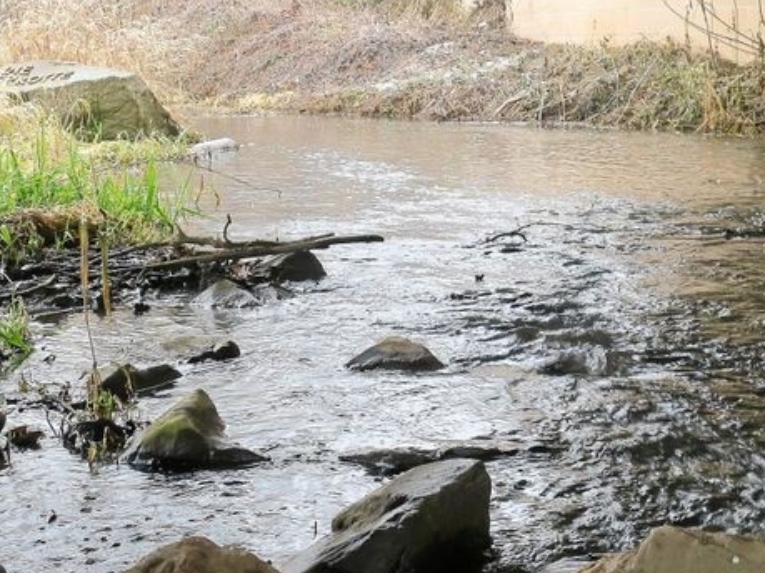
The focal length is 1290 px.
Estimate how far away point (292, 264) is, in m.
5.590
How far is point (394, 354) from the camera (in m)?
4.184
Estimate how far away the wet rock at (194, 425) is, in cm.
321.9
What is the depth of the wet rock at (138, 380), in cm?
384.2
